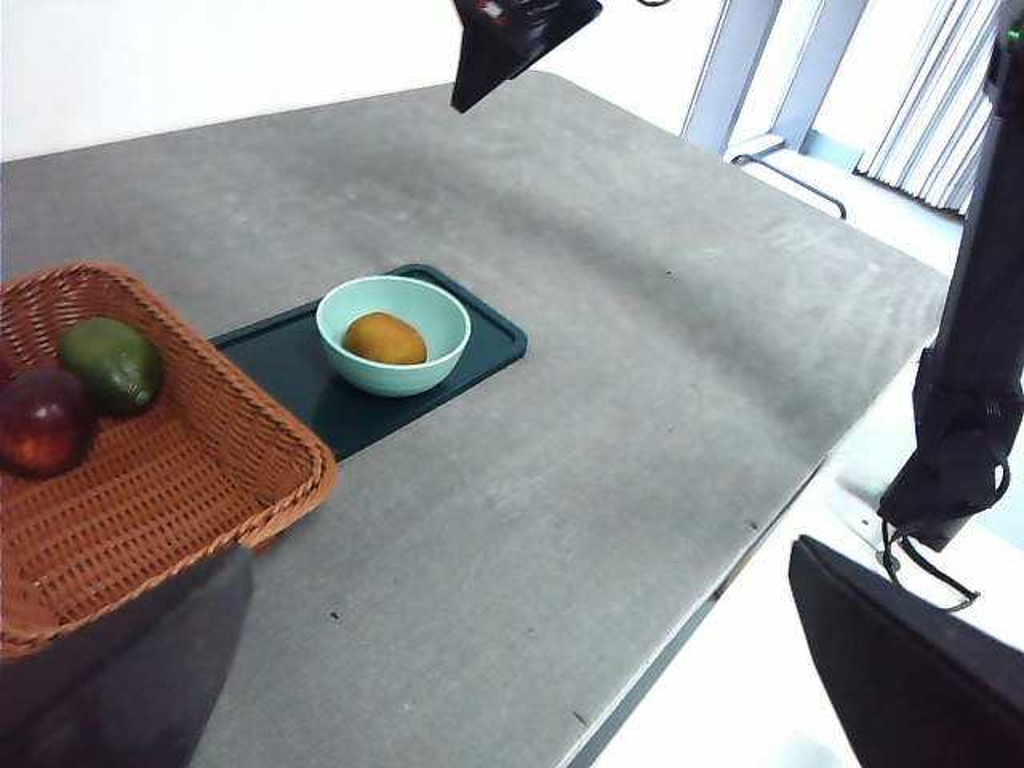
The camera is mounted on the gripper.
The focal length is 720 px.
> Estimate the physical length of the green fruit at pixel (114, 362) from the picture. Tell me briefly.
About 7.7 centimetres.
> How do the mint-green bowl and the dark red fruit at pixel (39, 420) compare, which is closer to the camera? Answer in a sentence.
The dark red fruit is closest.
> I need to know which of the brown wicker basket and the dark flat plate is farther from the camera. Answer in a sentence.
The more distant is the dark flat plate.
